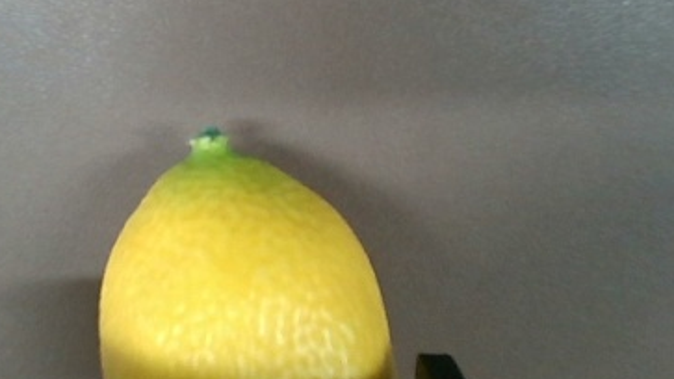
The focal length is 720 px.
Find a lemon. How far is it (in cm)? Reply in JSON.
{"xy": [246, 340], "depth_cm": 12.8}
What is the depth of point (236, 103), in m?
0.18
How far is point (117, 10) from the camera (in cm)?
17.8
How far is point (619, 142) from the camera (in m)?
0.18
